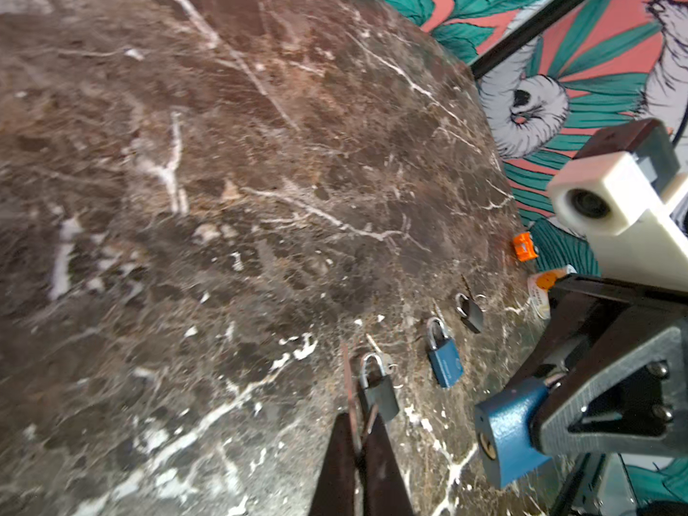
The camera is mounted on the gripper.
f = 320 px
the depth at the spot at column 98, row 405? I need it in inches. 6.3 inches
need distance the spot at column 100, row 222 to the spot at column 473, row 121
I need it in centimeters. 62.2 centimeters
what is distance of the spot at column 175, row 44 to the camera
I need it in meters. 0.239 meters
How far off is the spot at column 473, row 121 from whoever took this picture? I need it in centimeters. 61.2 centimeters
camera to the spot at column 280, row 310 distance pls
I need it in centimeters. 23.6 centimeters
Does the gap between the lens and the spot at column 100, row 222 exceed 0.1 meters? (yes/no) Yes
